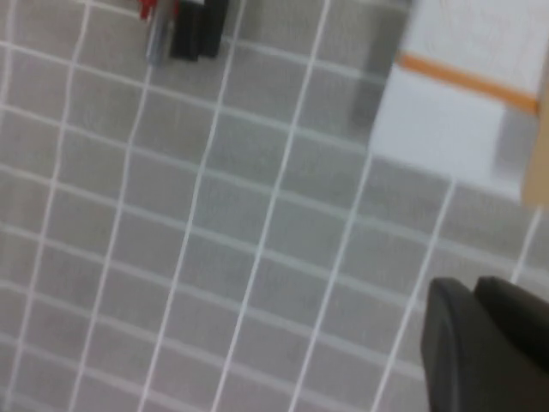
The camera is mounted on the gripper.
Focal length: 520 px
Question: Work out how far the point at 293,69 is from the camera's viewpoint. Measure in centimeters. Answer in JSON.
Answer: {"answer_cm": 30.6}

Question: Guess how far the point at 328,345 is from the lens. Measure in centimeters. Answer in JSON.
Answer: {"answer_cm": 32.9}

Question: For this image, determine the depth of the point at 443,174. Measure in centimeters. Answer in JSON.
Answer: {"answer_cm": 27.5}

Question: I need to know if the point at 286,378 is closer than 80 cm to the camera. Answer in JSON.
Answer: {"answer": true}

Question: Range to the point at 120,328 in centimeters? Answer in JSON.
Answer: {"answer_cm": 35.7}

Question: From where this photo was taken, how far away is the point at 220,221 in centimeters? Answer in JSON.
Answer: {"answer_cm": 33.0}

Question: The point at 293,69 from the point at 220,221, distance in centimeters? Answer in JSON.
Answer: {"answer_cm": 10.4}

